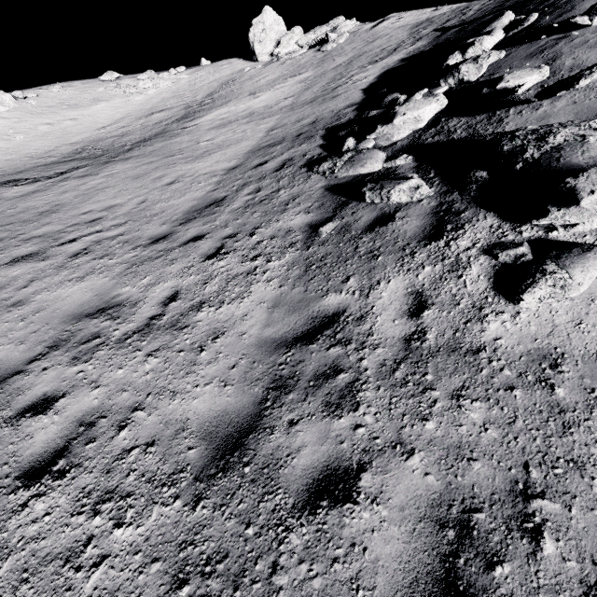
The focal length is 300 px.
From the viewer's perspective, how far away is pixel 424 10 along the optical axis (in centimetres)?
1798

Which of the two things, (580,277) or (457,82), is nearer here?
(580,277)

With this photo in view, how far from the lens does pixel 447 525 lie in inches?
90.5

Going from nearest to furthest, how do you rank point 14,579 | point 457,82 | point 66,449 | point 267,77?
point 14,579
point 66,449
point 457,82
point 267,77

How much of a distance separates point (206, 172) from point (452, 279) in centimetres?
935

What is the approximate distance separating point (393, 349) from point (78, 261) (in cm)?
755

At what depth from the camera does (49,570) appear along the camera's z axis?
8.82ft

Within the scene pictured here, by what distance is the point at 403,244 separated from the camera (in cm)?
461

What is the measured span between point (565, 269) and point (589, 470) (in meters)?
2.10

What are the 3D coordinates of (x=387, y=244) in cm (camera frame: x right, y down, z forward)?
(142, -85, 475)

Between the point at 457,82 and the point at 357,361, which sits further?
the point at 457,82

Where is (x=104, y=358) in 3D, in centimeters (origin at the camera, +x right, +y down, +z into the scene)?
(-298, 93, 460)

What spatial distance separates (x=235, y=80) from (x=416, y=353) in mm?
26307

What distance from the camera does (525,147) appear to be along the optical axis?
4574 millimetres

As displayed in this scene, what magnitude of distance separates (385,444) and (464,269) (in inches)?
98.7

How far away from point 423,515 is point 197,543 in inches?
77.1

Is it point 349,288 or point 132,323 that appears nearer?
point 349,288

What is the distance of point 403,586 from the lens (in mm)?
2115

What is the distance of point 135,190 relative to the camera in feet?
34.2

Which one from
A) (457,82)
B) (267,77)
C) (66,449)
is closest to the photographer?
(66,449)

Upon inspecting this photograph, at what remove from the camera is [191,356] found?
4.33m

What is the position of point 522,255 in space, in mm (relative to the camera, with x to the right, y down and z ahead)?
(2789, -539, 3711)

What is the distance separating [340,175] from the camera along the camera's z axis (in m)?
7.21
